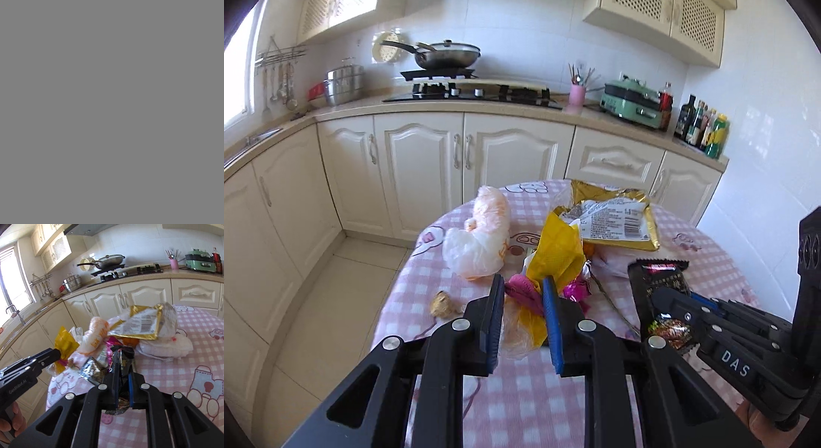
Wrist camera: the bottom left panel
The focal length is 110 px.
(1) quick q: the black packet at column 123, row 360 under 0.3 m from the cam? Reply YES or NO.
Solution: YES
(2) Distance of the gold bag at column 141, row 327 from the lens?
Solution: 0.183 m
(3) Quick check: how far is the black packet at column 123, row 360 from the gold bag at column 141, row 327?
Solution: 0.091 m
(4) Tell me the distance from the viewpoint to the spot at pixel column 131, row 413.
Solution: 0.131 m
